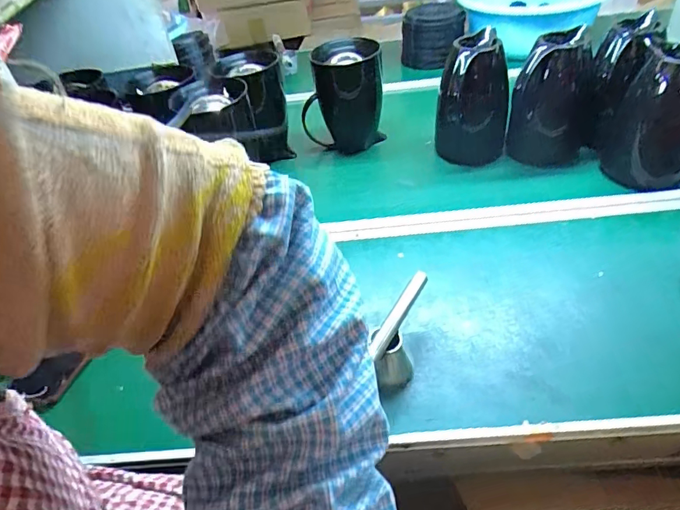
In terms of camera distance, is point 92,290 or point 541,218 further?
point 541,218

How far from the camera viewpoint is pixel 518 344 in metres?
0.564

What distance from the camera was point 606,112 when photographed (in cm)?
81.0

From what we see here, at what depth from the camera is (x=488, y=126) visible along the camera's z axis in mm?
897

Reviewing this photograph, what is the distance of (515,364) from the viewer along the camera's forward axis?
54.4 centimetres

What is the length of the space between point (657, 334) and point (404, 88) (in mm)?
812

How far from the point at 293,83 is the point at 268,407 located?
1.209m

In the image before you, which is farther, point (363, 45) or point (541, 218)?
point (363, 45)

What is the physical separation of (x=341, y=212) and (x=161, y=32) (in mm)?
754

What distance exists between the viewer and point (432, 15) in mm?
1173

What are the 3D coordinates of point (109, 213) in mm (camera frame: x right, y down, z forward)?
(-84, -15, 170)

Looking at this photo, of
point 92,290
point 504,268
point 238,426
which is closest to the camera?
point 92,290

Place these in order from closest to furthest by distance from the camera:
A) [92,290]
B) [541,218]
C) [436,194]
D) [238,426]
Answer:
[92,290] → [238,426] → [541,218] → [436,194]

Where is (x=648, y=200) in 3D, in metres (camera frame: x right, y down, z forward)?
(0.483, -0.085, 0.728)

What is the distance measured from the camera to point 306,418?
202 millimetres

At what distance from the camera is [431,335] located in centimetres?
58.5

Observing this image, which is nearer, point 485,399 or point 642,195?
point 485,399

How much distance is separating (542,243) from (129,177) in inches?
24.73

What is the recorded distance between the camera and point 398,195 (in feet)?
2.721

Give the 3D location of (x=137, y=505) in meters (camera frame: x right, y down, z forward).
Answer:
(-0.158, 0.196, 0.364)

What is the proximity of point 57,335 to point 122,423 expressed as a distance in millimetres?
461

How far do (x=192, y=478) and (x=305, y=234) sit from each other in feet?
0.419

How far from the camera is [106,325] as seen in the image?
0.184m
